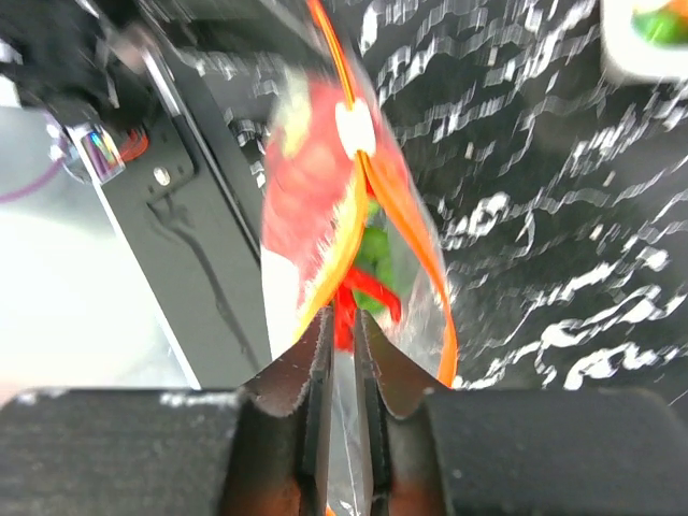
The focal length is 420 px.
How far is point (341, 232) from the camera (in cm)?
15.8
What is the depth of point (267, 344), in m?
0.431
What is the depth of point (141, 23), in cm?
17.4
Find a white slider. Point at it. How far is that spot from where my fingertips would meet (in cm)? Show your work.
Where the fingertips would meet: pixel (343, 317), depth ≈ 14.9 cm
White slider: pixel (355, 124), depth ≈ 14.0 cm
Ahead = object depth - fingertip depth = 14.0 - 14.9 = -0.9 cm
Right of the fingertips ≈ 0.4 cm
Down from the fingertips ≈ -6.5 cm
Total distance = √(ahead² + right² + down²) = √((-0.9)² + 0.4² + (-6.5)²) = 6.6 cm
